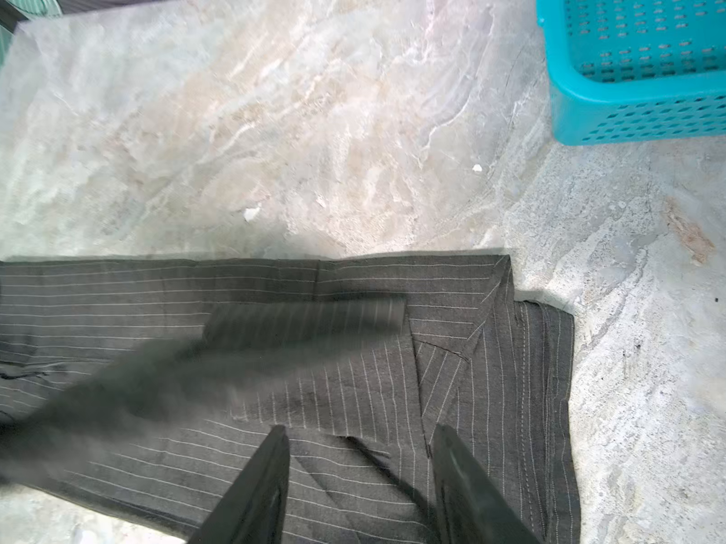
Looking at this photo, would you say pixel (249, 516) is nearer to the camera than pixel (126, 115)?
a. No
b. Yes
b
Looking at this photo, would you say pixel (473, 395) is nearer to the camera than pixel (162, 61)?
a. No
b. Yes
b
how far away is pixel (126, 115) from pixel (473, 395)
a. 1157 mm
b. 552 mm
b
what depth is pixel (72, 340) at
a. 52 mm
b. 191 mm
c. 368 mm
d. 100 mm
c
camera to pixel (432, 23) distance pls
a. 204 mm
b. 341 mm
b
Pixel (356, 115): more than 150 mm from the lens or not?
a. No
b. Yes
b
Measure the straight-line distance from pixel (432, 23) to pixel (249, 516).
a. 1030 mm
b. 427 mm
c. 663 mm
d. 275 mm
b
